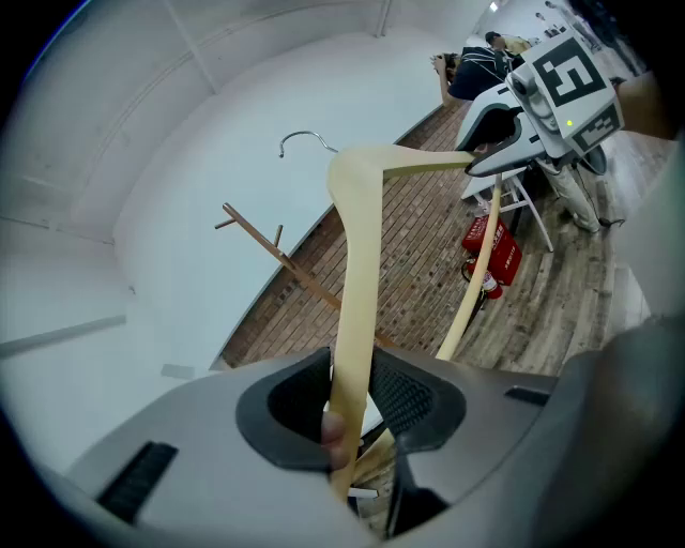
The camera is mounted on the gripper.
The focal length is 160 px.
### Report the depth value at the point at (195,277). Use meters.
0.808 m.

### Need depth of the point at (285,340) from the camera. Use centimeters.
102.1 cm.

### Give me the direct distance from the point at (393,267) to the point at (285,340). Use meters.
0.895 m.

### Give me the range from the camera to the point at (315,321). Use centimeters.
103.3 cm.

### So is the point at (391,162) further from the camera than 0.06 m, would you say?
Yes.

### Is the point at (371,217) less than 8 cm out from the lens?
No.

